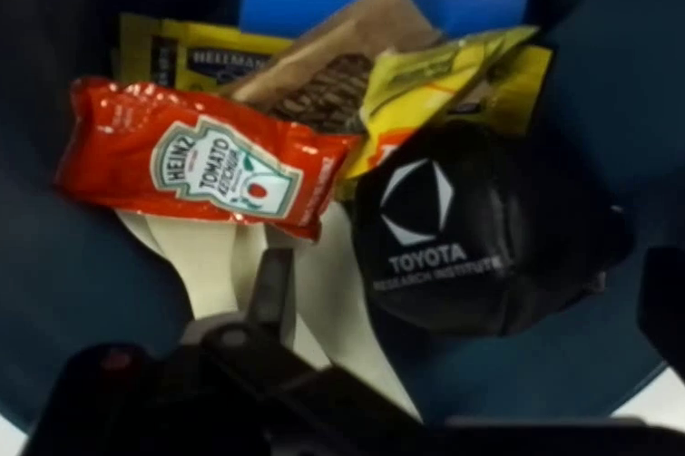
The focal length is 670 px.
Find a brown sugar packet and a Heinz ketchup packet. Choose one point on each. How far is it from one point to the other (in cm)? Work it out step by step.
Brown sugar packet: at (308, 86), depth ~ 14.5 cm
Heinz ketchup packet: at (175, 154), depth ~ 14.5 cm
Offset across the image ~ 3.3 cm
Depth offset = 14.5 - 14.5 = 0.0 cm
Distance = sqrt(offset across the image**2 + depth offset**2) = sqrt(3.3**2 + 0.0**2) = 3.3 cm
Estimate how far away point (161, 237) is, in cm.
16.7
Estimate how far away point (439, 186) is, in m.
0.150
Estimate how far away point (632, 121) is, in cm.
15.9
